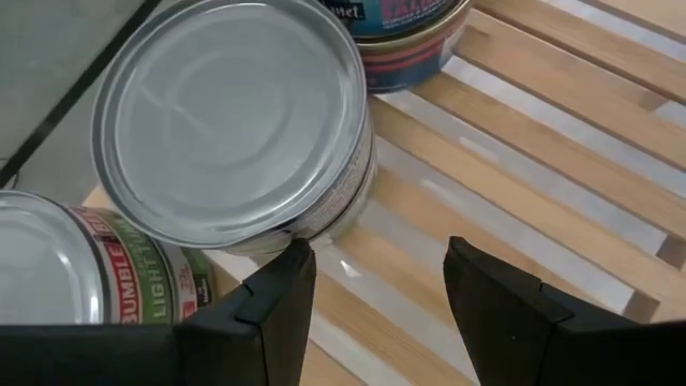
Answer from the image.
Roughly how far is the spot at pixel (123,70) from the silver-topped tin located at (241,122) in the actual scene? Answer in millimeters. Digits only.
45

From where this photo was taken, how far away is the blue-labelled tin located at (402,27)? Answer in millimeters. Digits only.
120

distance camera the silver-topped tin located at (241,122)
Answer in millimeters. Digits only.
107

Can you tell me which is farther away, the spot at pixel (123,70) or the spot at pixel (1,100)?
spot at pixel (1,100)

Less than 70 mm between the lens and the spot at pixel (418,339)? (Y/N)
N

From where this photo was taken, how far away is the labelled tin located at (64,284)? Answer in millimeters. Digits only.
94

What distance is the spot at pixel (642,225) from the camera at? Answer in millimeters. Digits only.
140

